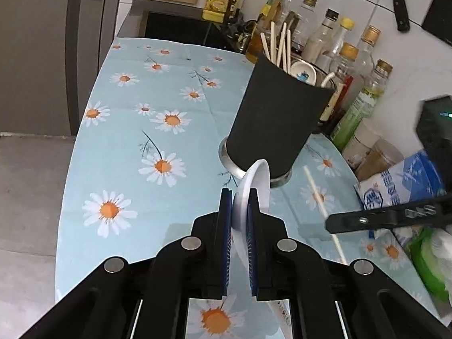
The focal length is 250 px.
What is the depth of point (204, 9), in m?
1.038
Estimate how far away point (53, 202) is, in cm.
97.7
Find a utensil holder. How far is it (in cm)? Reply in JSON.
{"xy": [280, 110], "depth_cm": 28.3}
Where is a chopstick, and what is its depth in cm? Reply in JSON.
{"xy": [311, 182], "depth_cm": 38.6}
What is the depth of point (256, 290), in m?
0.065
